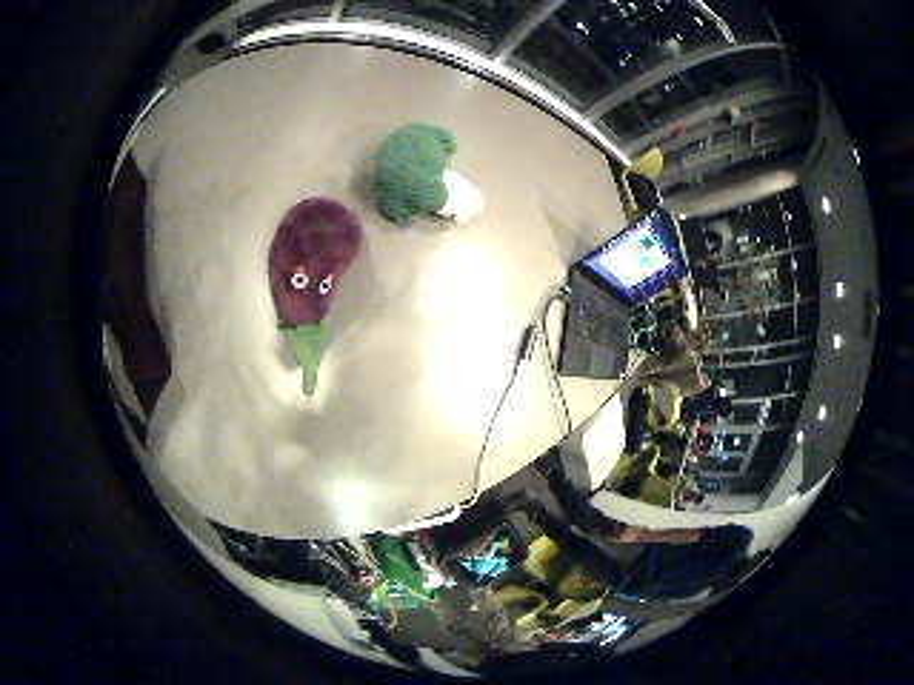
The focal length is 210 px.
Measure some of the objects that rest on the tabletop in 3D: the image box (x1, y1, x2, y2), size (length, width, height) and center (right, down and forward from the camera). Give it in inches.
- green broccoli plush toy: [374, 123, 457, 223], [5.0, 3.5, 3.7], [-2.8, -8.3, 8.7] in

